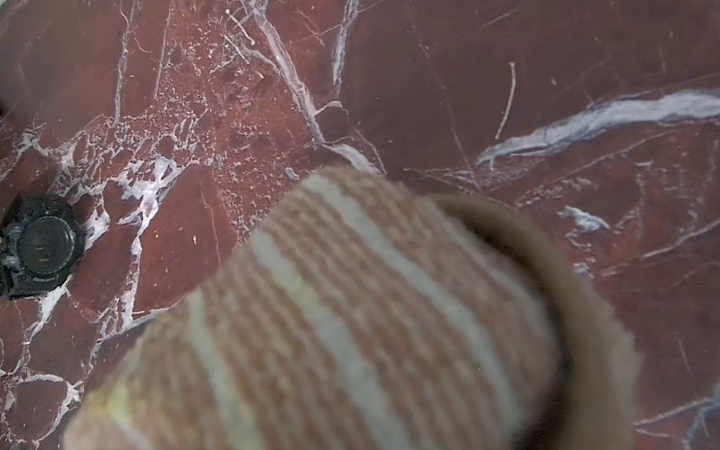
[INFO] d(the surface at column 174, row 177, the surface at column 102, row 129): 8.7 centimetres
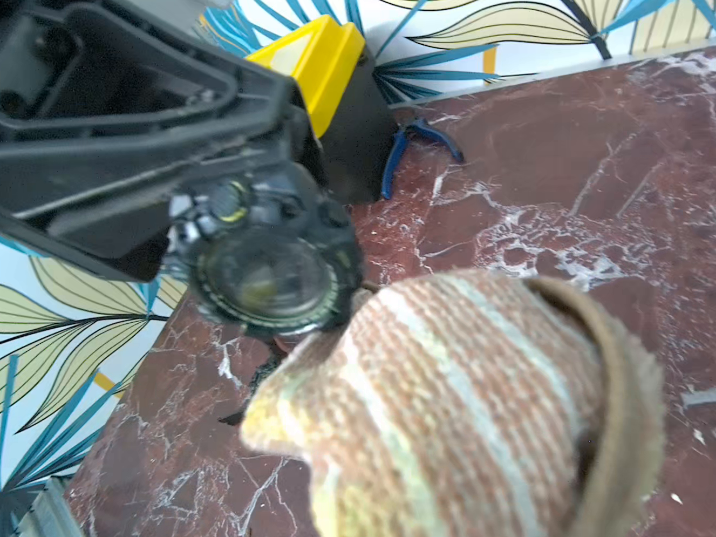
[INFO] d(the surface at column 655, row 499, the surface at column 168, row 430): 56.7 centimetres
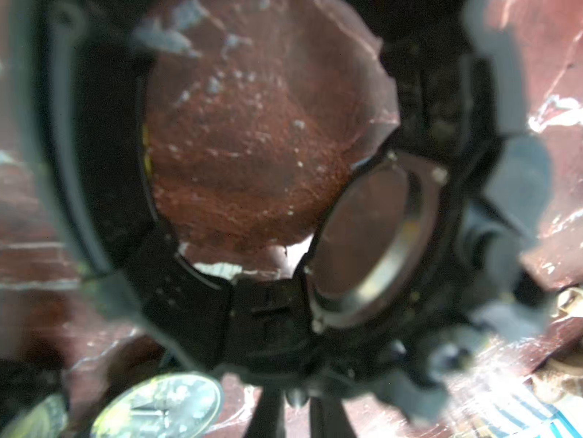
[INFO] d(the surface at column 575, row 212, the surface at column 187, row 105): 18.2 centimetres
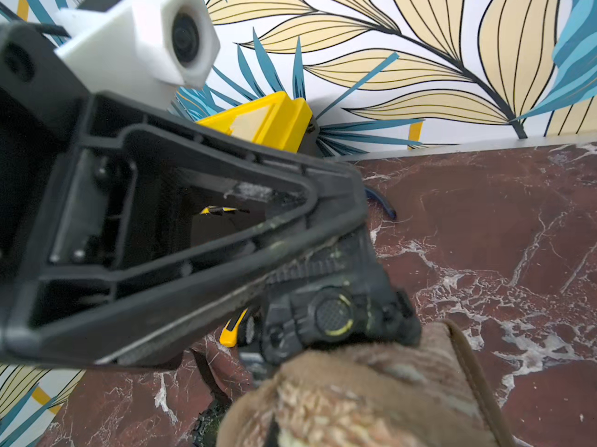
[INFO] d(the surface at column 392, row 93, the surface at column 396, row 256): 24.6 centimetres
